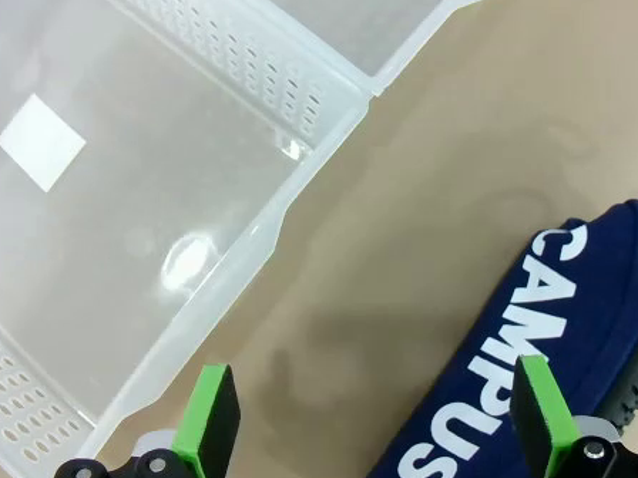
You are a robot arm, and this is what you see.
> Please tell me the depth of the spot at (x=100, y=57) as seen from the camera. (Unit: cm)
26.5 cm
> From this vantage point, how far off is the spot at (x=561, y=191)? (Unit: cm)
27.5 cm
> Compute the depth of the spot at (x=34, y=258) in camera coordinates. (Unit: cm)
25.0 cm
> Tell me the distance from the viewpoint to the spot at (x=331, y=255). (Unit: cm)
26.2 cm
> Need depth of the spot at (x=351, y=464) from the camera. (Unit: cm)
25.0 cm
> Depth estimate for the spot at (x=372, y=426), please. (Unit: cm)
25.3 cm
